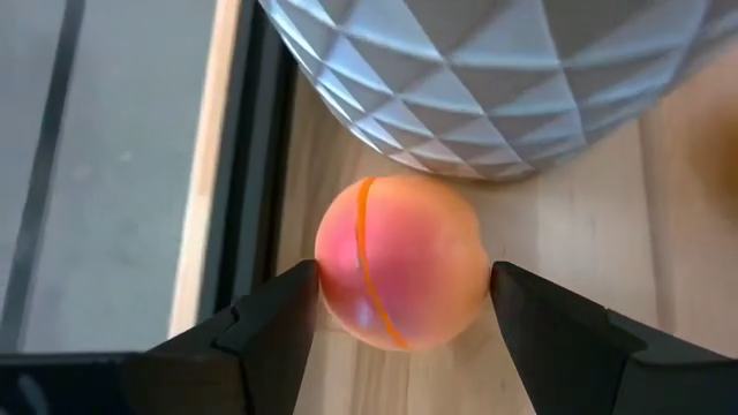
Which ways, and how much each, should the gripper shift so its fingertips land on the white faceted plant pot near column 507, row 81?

right 1.2 cm, up 5.4 cm, back 3.2 cm

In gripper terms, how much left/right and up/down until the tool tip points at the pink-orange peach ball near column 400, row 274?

left 0.3 cm, up 0.7 cm

